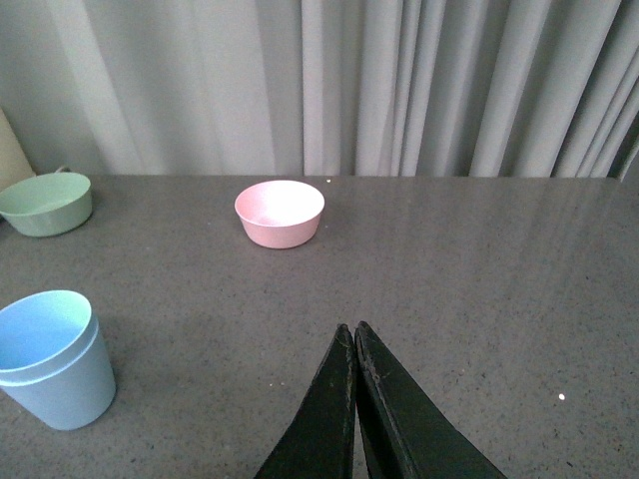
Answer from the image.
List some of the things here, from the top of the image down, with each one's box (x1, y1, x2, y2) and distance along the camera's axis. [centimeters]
- gray curtain: [0, 0, 639, 177]; 64.6 cm
- light green bowl: [0, 173, 92, 237]; 60.6 cm
- pink bowl: [235, 181, 324, 248]; 59.5 cm
- light blue cup: [0, 290, 116, 430]; 27.2 cm

